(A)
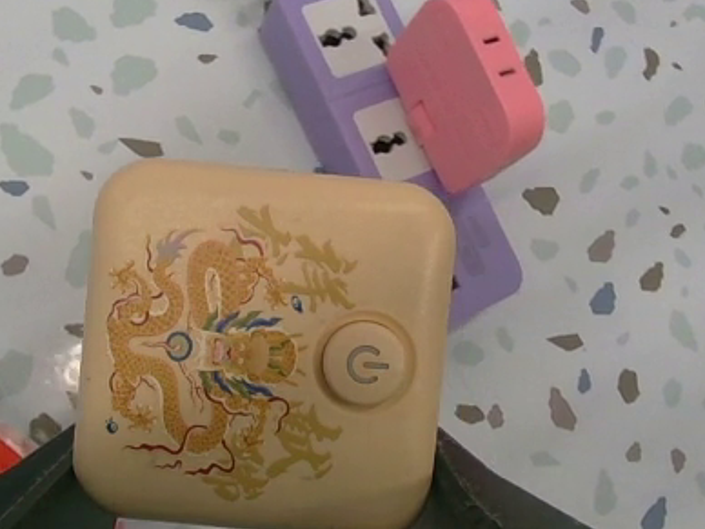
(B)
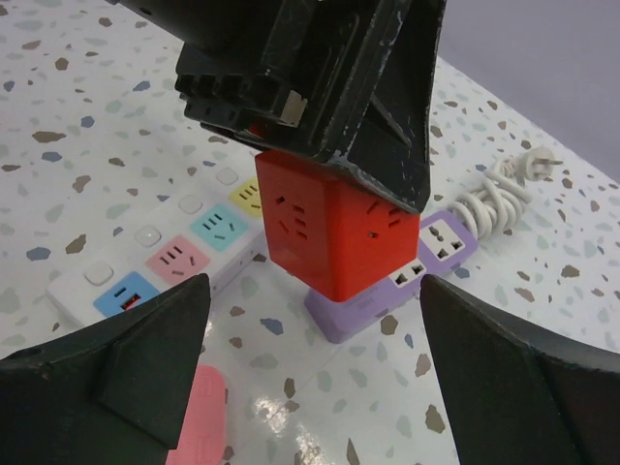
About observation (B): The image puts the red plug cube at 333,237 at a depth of fifteen centimetres.
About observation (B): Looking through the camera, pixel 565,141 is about fifty-two centimetres away.
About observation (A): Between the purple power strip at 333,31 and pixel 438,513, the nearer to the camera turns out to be pixel 438,513.
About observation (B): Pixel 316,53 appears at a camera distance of eleven centimetres.
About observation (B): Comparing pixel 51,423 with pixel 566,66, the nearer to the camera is pixel 51,423.
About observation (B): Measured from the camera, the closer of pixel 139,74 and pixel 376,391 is pixel 376,391.
